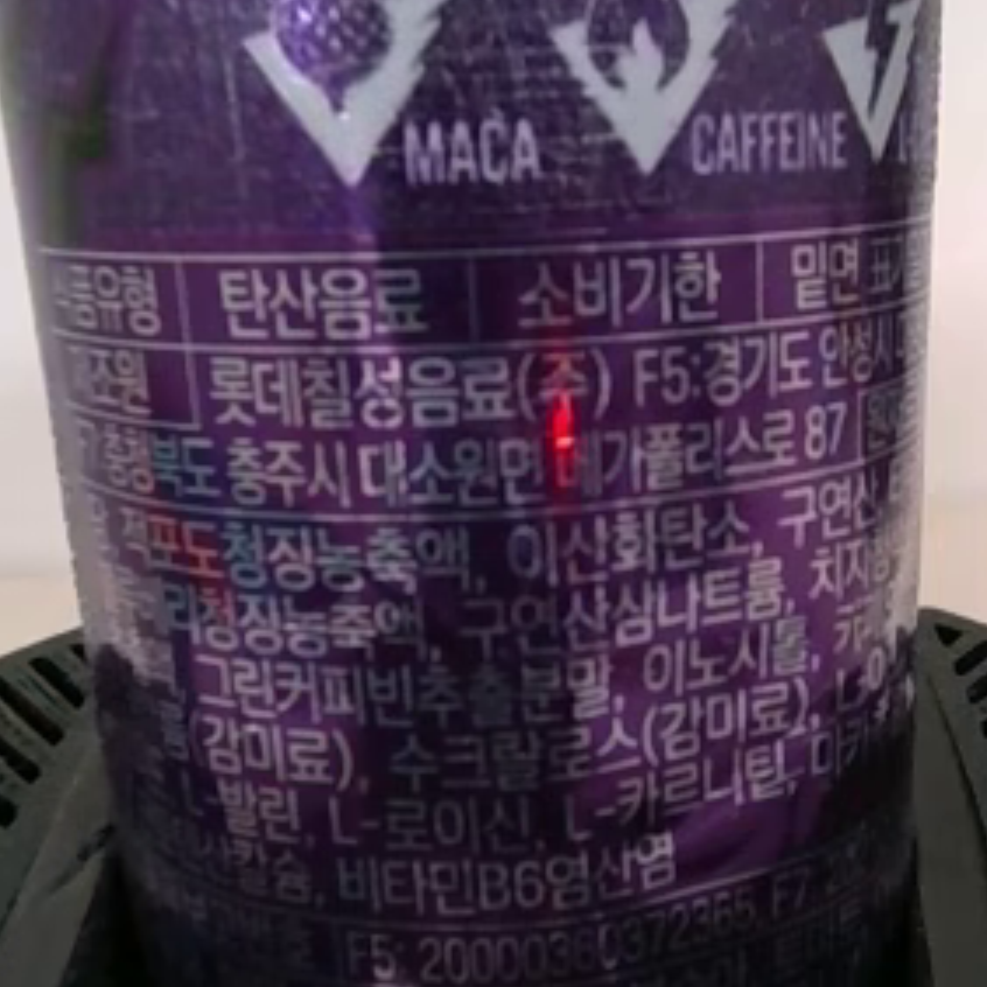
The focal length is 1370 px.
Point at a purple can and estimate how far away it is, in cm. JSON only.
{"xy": [470, 61], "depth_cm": 6.5}
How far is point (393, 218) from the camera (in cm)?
6.7
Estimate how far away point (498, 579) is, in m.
0.071
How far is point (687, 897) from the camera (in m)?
0.079
